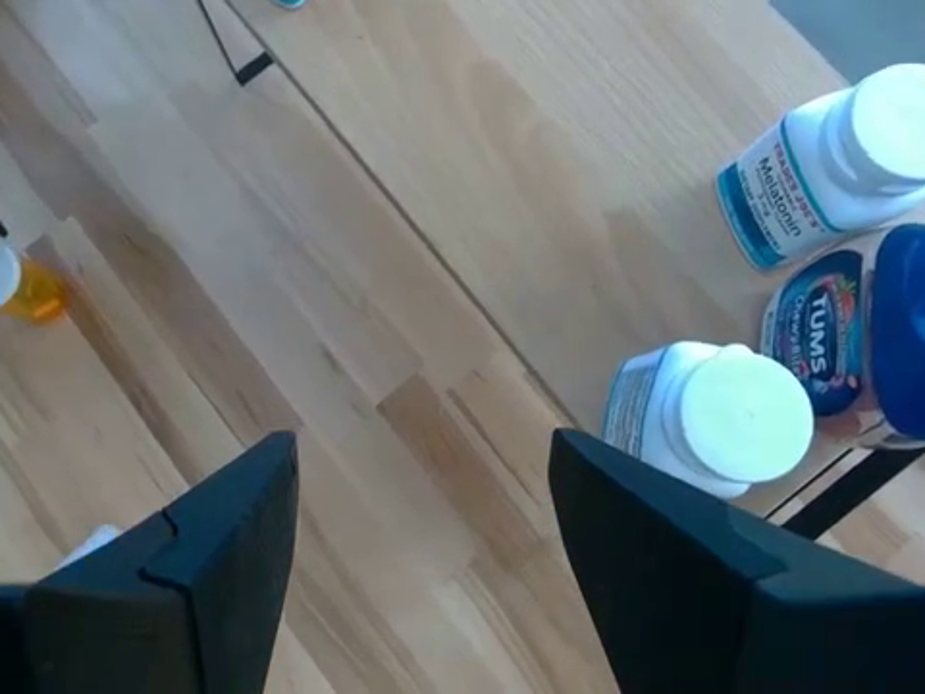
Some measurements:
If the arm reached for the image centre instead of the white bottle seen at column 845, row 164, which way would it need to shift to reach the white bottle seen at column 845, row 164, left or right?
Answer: right
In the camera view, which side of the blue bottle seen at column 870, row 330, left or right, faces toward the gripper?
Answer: left
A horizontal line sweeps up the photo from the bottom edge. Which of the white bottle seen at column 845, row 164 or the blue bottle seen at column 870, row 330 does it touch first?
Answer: the blue bottle
